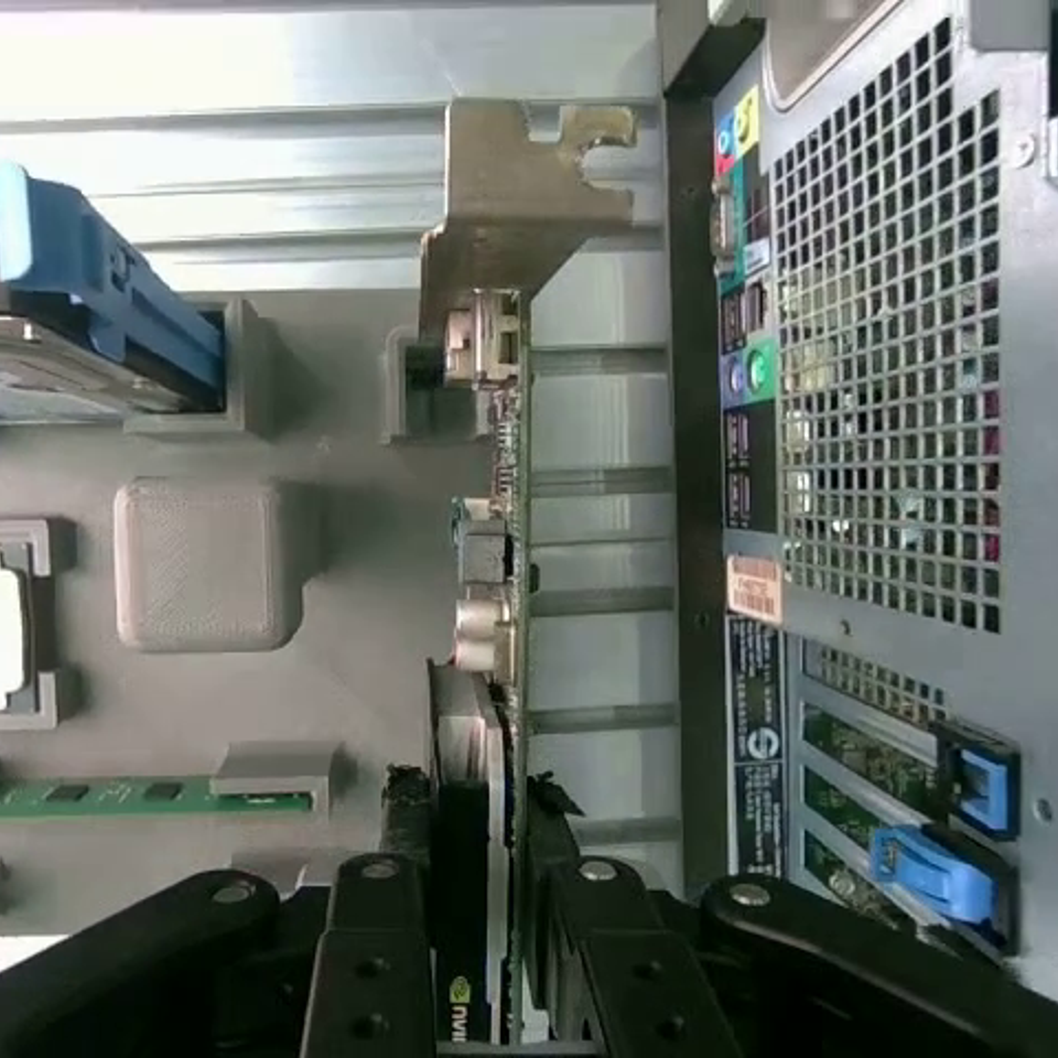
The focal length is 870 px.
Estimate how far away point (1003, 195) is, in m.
0.143
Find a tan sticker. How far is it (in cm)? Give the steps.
Position in the image: (754, 578)
Edge pixels: (754, 558), (754, 618)
Apparent size = 618 - 558 = 60 px
True size ≈ 1.8 cm
Distance from the camera = focal length * true size / apparent size = 870 * 1.8 / 60 = 26.1 cm
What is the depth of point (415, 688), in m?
0.286
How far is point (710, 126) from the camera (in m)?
0.264
